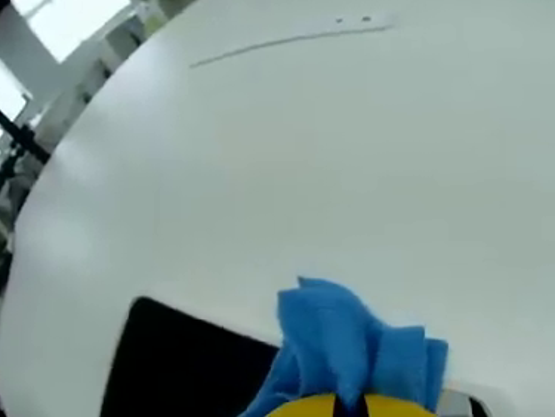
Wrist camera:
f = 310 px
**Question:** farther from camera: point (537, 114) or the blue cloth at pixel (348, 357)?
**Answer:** point (537, 114)

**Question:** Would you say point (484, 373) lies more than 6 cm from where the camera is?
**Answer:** Yes.

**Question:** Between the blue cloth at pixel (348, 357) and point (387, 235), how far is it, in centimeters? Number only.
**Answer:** 7.3

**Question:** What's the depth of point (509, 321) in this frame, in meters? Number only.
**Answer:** 0.105

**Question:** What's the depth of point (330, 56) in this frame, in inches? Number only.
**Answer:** 11.1

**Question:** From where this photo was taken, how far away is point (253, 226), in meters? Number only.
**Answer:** 0.197

